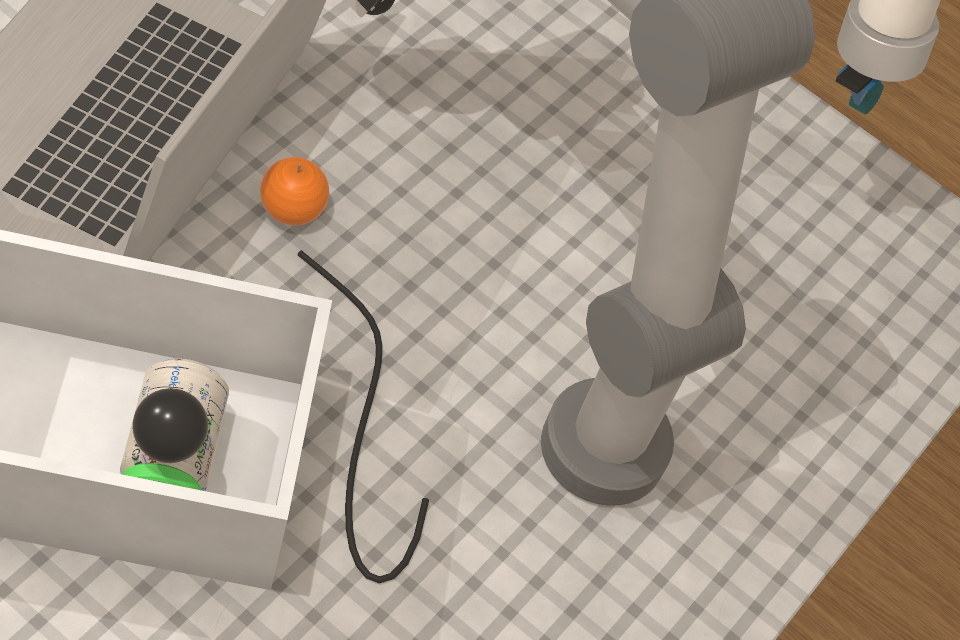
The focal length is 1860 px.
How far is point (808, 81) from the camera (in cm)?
305.5
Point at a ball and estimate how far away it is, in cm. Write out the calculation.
Location: (170, 425)
Edge pixels: (132, 425), (207, 425)
Span in the image = 207 - 132 = 75 px
Physical span: about 5.5 cm
Depth = focal length * physical span / span in the image = 1860 * 5.5 / 75 = 136.4 cm
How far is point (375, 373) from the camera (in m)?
1.583
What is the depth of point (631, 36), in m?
1.246
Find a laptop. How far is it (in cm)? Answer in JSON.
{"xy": [125, 105], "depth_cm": 168.0}
